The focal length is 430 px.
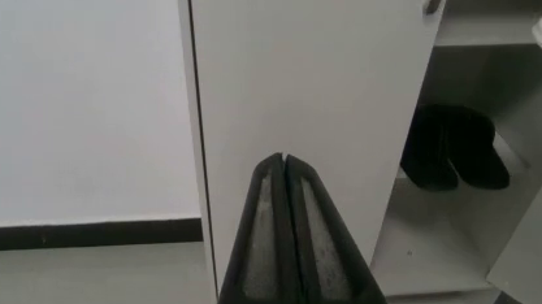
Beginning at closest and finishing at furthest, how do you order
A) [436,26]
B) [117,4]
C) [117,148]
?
[436,26], [117,4], [117,148]

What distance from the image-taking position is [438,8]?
359 millimetres

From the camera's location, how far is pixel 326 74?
0.379 m

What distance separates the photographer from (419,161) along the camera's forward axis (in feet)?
1.804

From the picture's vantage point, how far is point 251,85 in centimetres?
37.2

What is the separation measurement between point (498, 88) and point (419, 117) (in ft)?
0.390

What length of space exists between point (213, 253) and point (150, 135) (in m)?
0.260

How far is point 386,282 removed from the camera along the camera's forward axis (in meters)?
0.624

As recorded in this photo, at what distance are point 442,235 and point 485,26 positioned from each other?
0.368m

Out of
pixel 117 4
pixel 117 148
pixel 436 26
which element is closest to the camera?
pixel 436 26

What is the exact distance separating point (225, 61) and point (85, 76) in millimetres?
338

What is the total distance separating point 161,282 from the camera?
2.419 feet

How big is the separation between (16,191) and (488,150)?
0.731 meters

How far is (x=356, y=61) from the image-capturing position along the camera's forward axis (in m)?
0.377

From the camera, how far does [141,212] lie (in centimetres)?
76.5

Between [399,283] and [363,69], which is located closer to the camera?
[363,69]

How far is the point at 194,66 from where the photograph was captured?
353 mm

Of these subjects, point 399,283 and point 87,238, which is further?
point 87,238

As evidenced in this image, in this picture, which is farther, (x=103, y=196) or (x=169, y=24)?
(x=103, y=196)

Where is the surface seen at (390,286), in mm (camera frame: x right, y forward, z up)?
(172, 618, -195)

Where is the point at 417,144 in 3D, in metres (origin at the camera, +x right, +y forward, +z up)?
(0.191, 0.575, 0.009)

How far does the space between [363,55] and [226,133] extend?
5.35 inches

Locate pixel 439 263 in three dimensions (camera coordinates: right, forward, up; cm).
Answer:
(25.7, 65.6, -17.0)
